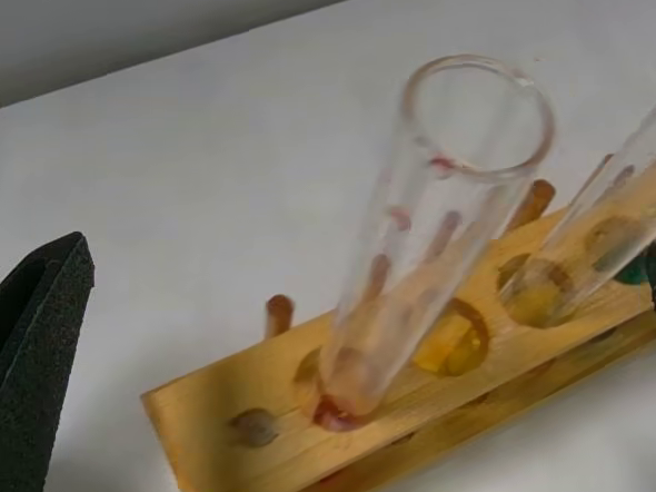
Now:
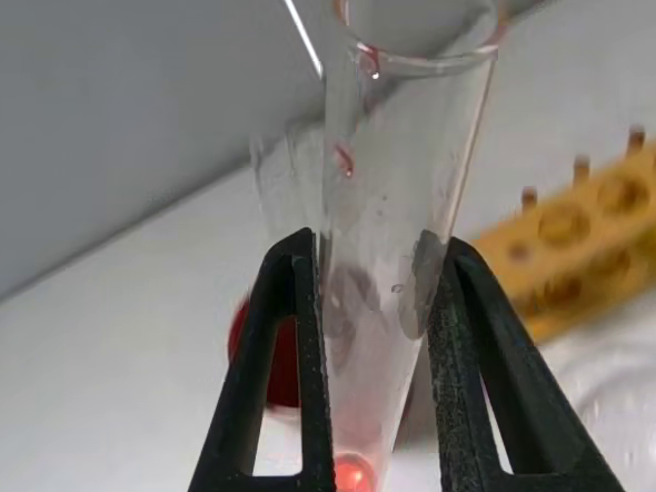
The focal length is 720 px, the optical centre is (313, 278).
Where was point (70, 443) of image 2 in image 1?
out of view
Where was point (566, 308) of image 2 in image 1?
out of view
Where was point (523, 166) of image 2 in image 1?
[270, 238]
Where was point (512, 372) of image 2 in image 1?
on the gripper
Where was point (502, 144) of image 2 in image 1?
[242, 199]
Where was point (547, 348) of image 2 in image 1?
out of view
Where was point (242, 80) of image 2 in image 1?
out of view
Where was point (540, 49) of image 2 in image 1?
[309, 72]
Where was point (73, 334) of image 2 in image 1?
out of view
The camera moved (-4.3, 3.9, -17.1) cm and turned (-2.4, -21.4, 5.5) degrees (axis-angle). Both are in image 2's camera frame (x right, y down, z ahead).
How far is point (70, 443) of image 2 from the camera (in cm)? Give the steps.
Match in image 1: out of view, so can't triangulate
Depth: about 47.7 cm
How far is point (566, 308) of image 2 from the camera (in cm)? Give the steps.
Match in image 1: out of view, so can't triangulate
Depth: about 39.2 cm
